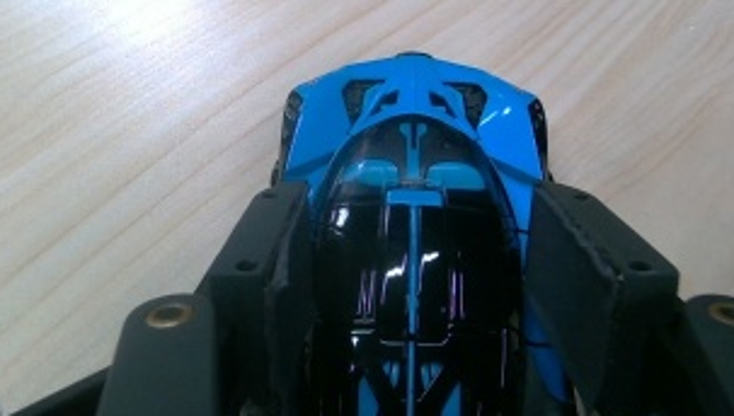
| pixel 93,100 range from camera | 16.6 cm. |
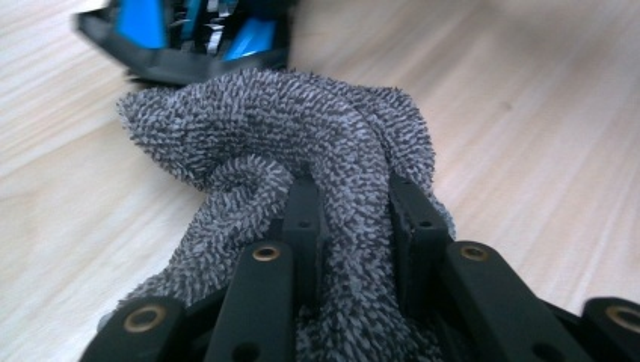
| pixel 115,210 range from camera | 11.8 cm. |
